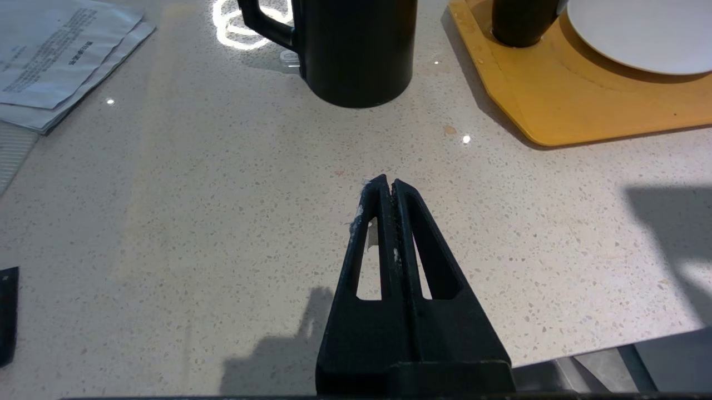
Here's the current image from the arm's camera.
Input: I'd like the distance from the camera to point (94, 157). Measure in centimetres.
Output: The depth of point (94, 157) is 39 centimetres.
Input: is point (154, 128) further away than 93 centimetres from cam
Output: No.
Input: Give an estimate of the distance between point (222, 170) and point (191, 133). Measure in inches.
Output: A string stretched from point (222, 170) to point (191, 133) would measure 3 inches.
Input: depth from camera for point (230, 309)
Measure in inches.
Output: The camera is separated from point (230, 309) by 12 inches.
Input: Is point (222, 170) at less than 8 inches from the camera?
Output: No.
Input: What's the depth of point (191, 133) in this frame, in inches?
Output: From the lens, point (191, 133) is about 16 inches away.
